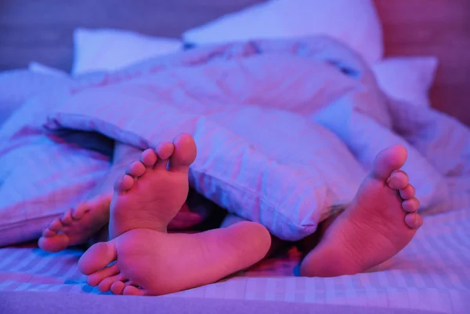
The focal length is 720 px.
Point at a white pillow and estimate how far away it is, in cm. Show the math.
Position in the image: (116, 49)
Endpoints: (75, 52), (182, 44)
Size in pixels = sqrt((182 - 75)**2 + (52 - 44)**2) = 107 px
Physical size ~ 32.0 cm
Distance = focal length * physical size / size in pixels = 720 * 32.0 / 107 = 215.3 cm
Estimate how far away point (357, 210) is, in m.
0.980
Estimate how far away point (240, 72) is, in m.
1.461
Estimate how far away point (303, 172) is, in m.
1.051
